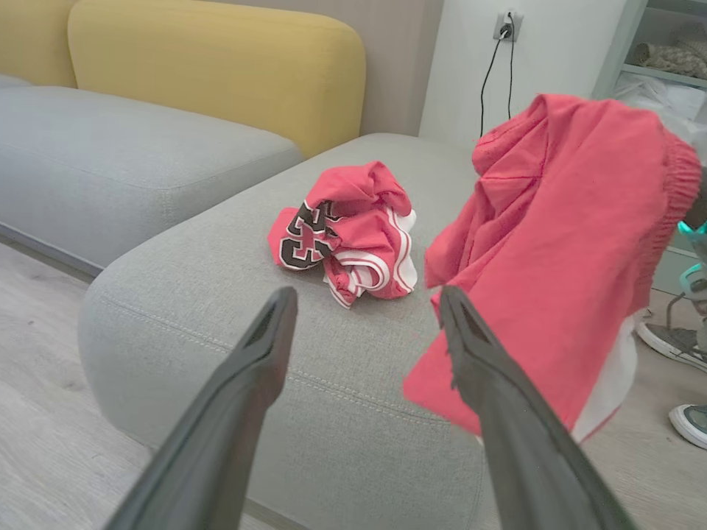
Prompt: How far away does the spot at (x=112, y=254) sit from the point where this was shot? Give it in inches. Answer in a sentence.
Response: From the lens, the spot at (x=112, y=254) is about 32.2 inches away.

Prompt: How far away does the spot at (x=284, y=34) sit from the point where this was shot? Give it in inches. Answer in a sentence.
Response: From the lens, the spot at (x=284, y=34) is about 42.1 inches away.

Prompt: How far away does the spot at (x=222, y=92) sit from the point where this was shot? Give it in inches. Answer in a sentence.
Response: From the lens, the spot at (x=222, y=92) is about 47.8 inches away.

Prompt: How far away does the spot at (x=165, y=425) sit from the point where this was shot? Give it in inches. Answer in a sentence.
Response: From the lens, the spot at (x=165, y=425) is about 18.3 inches away.

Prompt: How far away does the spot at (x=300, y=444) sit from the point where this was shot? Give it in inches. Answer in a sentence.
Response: From the lens, the spot at (x=300, y=444) is about 14.9 inches away.

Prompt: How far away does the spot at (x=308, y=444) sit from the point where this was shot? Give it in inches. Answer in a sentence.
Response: From the lens, the spot at (x=308, y=444) is about 14.8 inches away.

